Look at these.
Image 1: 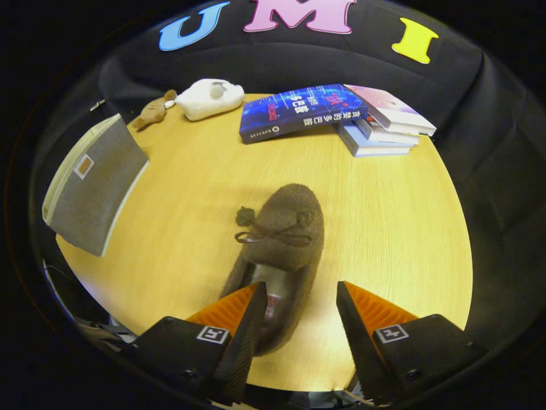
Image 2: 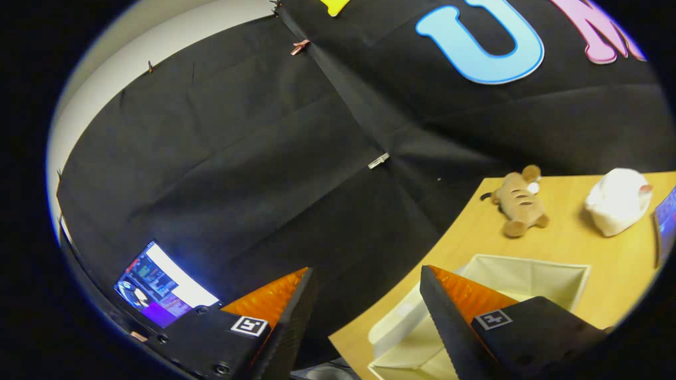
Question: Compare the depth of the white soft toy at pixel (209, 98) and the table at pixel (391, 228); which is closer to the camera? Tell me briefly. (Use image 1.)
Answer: Closer: the table

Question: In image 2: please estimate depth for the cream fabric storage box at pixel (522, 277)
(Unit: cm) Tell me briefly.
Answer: Roughly 23.6 centimetres from the viewpoint.

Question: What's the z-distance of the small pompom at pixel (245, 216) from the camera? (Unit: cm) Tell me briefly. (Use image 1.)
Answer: 28.0 centimetres, roughly.

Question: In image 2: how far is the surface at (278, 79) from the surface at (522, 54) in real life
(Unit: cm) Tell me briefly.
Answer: ~93.8 centimetres

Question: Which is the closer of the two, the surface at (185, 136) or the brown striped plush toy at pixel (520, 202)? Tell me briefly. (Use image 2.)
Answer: Pretty sure it's the brown striped plush toy at pixel (520, 202).

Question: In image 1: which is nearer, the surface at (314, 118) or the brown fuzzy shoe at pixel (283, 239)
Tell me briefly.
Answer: The brown fuzzy shoe at pixel (283, 239) is closest.

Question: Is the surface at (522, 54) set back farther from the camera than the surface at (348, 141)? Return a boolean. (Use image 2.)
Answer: False

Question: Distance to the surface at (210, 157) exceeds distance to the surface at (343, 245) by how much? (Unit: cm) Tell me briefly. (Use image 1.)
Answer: Around 12.8 centimetres, I think.

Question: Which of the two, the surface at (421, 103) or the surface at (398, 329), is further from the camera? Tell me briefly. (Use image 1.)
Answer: The surface at (421, 103) lies farther out.

